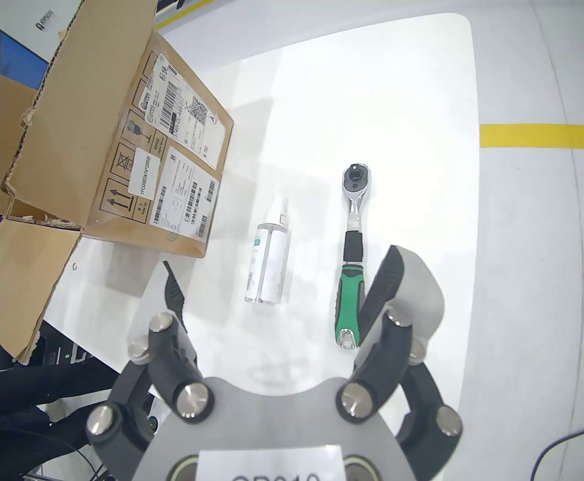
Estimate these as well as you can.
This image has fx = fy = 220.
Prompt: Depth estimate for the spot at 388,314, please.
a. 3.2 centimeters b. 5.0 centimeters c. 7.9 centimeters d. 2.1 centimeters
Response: c

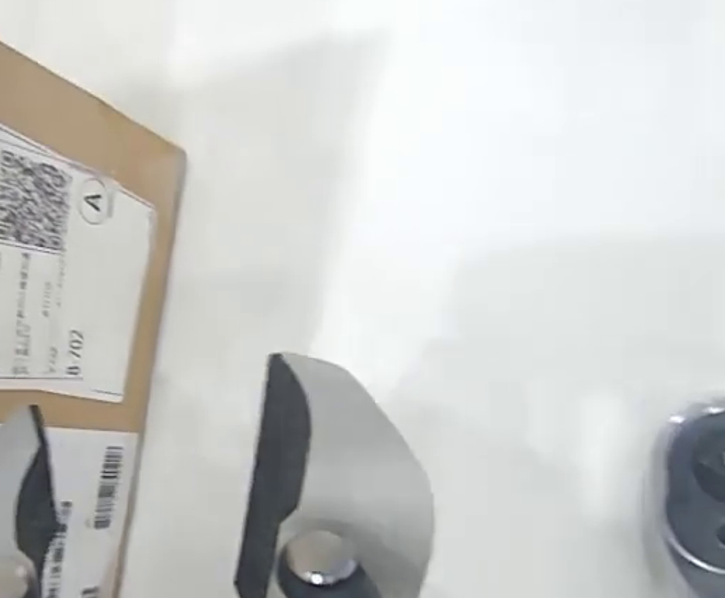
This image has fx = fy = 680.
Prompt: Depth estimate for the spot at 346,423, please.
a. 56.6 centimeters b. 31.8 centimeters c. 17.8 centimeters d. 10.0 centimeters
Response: d

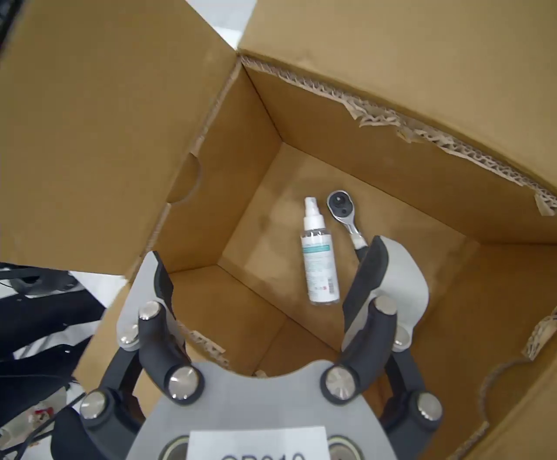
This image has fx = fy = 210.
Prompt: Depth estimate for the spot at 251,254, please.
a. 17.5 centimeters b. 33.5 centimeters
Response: b

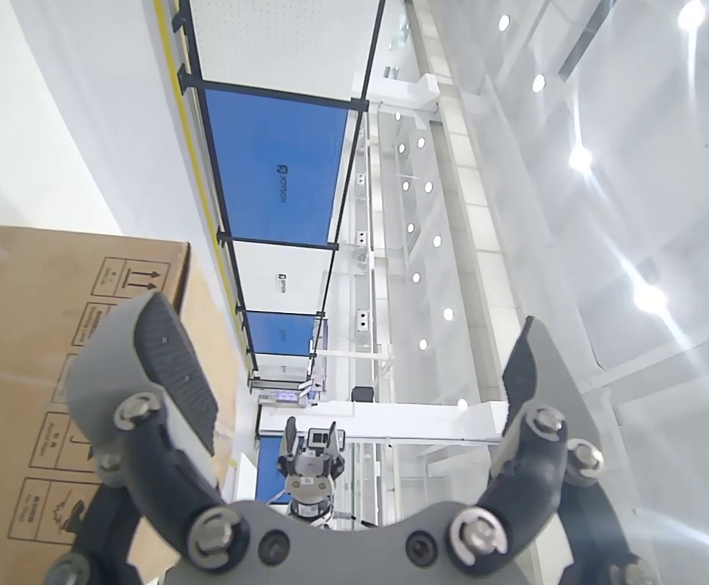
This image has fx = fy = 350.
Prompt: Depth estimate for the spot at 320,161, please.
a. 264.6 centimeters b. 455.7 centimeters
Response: a

